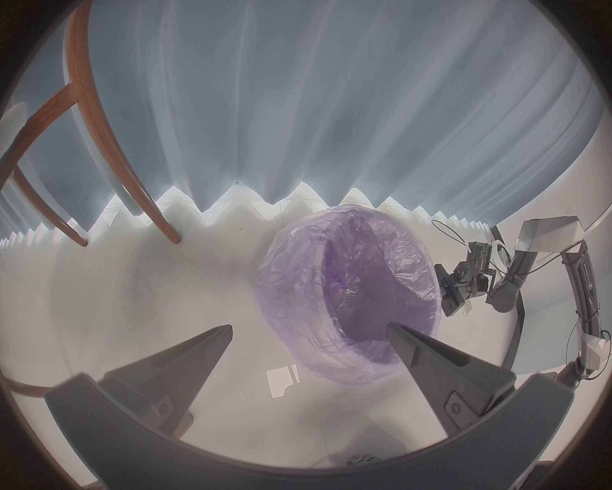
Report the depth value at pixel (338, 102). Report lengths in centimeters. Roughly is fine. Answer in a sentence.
Pixel (338, 102) lies at roughly 28 centimeters from the camera.
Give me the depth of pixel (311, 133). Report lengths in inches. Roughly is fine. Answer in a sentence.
The range from the camera to pixel (311, 133) is 13 inches.
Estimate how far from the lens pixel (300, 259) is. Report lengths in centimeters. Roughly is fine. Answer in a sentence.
Looking through the camera, pixel (300, 259) is about 19 centimeters away.
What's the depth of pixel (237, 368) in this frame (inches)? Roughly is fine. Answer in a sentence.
The depth of pixel (237, 368) is 11 inches.
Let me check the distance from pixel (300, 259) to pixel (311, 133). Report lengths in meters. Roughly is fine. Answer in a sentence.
As the crow flies, pixel (300, 259) to pixel (311, 133) is 0.29 meters.
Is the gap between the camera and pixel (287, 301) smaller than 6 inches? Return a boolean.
false
